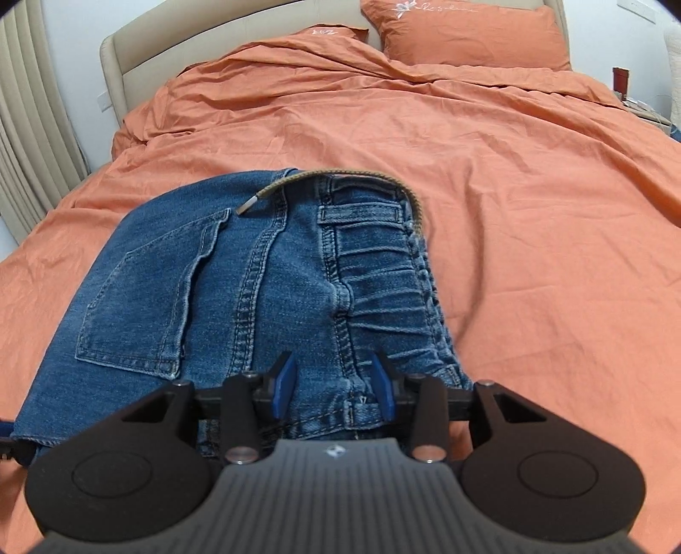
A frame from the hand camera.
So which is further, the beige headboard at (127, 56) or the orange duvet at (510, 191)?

the beige headboard

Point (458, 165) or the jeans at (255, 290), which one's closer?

the jeans at (255, 290)

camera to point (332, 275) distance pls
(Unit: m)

0.173 m

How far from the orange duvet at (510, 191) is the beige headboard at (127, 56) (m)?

1.528 m

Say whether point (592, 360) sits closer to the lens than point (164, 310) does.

yes

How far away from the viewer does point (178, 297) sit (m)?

0.187 m

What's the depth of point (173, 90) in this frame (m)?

0.718 m

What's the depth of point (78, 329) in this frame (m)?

0.193 m

